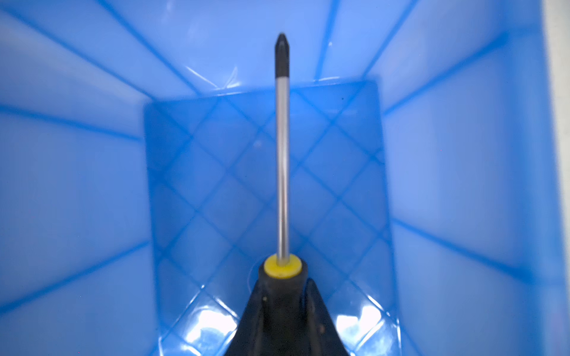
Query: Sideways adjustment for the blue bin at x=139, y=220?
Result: 65 mm left or so.
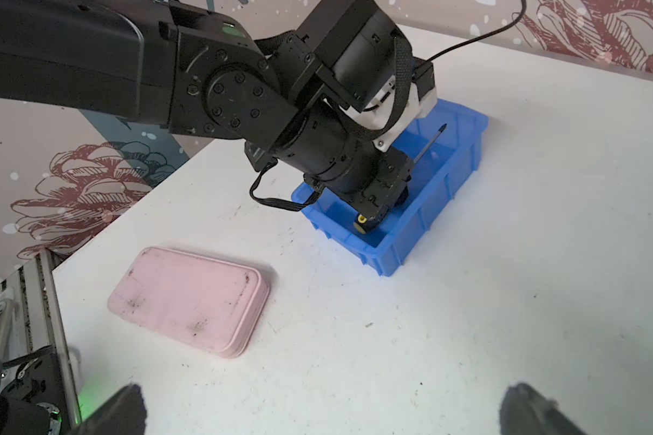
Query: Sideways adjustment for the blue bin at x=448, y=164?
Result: 128 mm right or so.
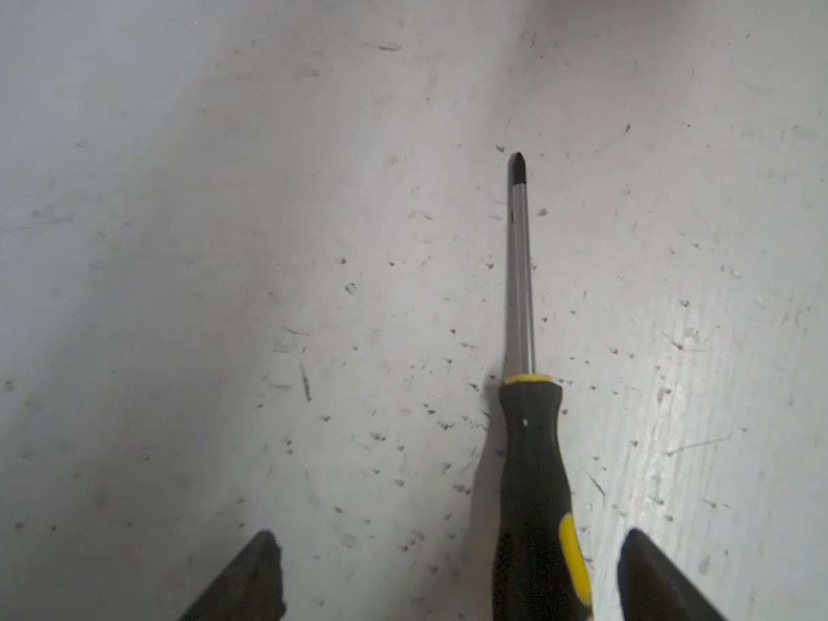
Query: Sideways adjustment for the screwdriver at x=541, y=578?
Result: 24 mm right or so.
